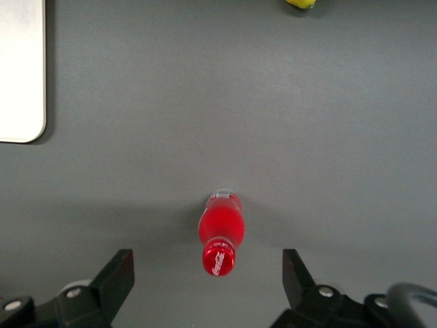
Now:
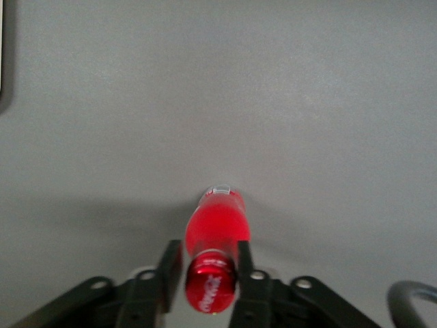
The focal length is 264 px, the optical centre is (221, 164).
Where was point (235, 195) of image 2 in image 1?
[234, 198]
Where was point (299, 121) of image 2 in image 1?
[282, 137]
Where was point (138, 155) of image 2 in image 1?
[155, 169]
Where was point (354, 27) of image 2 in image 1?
[323, 60]
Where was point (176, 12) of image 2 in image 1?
[180, 55]
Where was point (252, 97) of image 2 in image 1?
[244, 119]
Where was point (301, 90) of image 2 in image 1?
[282, 112]
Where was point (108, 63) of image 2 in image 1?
[128, 98]
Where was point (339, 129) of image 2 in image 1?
[315, 141]
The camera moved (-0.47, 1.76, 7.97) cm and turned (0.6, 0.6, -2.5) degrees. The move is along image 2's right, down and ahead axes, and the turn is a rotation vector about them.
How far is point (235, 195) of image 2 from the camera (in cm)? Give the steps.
In image 1: (234, 198)
Lens distortion: small
Corrected for the turn = (234, 198) rotated by (-0.6, -0.6, 2.5) degrees = (230, 201)
Parallax in y = 201 − 195 = 6 px, too small to triangulate
Depth ≈ 29.5 cm
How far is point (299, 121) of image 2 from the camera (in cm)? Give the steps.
In image 1: (282, 137)
Lens distortion: small
Corrected for the turn = (282, 137) rotated by (-0.6, -0.6, 2.5) degrees = (280, 142)
Parallax in y = 142 − 121 = 21 px
Pixels from centre = 142 − 164 = -22 px
Depth = (focal length × move down − pixels from centre × move ahead) ÷ parallax = (264 × 1.76 − (-22) × 7.97) ÷ 21 = (464.64 − (-175.34)) ÷ 21 = 639.98 ÷ 21 = 30.5 cm
